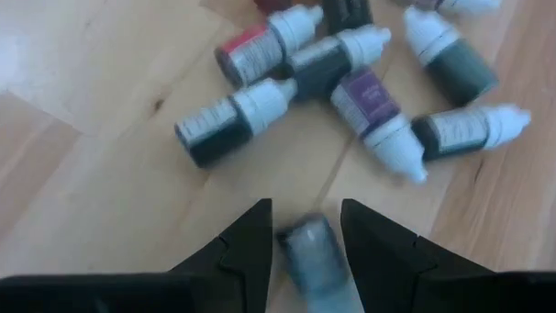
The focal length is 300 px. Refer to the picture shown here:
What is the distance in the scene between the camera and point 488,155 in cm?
12.8

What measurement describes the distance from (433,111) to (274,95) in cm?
7.2

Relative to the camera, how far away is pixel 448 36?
0.120 metres

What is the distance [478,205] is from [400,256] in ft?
0.264

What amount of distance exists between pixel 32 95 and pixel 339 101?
0.401 ft

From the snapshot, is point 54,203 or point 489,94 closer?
point 54,203

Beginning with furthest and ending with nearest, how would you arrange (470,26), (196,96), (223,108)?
1. (470,26)
2. (196,96)
3. (223,108)

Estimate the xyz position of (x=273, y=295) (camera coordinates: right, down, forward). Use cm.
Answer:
(-0.2, 5.0, 10.8)

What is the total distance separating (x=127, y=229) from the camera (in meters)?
0.109

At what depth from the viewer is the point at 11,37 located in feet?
0.408

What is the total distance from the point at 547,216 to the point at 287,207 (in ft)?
0.359

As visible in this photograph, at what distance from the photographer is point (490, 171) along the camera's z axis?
0.126 meters

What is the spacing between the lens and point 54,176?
0.112m

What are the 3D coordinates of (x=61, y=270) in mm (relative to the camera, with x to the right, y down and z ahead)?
(-77, 40, 104)

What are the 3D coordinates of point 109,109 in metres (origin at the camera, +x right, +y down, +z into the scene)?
(-0.068, -0.019, 0.120)

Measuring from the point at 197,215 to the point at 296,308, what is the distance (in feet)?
0.164

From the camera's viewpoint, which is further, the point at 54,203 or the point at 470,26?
the point at 470,26

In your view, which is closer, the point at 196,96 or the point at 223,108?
the point at 223,108

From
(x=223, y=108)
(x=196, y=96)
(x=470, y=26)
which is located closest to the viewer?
(x=223, y=108)

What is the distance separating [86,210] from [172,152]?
37 millimetres

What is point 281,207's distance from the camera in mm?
115

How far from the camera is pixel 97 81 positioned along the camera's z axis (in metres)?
0.123

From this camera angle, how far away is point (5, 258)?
104 mm
